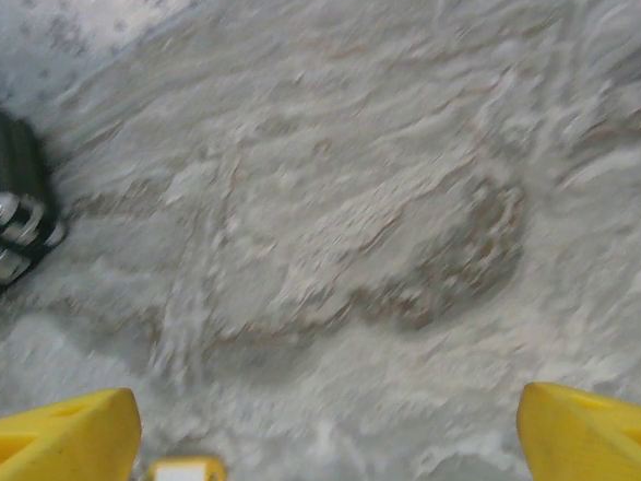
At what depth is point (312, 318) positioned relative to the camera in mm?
259

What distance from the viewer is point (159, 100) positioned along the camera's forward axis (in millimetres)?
423

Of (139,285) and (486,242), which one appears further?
(139,285)

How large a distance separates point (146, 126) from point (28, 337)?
21.4cm

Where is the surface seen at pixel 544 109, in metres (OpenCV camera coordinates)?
(0.136, -0.079, 0.256)

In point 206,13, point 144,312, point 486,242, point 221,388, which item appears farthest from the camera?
point 206,13

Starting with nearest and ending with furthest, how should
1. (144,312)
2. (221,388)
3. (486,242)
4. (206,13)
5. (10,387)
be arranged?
(486,242) → (221,388) → (144,312) → (10,387) → (206,13)

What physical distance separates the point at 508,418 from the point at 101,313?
29.4 cm

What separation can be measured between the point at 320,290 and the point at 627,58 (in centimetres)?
22.9

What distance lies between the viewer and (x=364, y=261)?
26.1cm

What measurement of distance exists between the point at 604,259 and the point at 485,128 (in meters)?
0.106

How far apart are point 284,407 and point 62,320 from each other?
217 millimetres

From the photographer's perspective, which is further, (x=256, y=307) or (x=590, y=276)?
(x=256, y=307)

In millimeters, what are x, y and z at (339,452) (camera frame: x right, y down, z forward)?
(10, 111, 221)

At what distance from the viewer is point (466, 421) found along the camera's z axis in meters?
0.204

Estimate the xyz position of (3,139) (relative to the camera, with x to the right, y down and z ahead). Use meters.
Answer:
(-0.299, -0.096, 0.403)

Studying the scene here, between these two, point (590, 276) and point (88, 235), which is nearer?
point (590, 276)

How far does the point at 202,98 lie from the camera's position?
1.300 feet

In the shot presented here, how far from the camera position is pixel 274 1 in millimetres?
418

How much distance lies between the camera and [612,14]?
0.266 meters

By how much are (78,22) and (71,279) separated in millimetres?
306

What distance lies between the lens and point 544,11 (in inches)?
11.29

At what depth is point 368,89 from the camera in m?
0.320
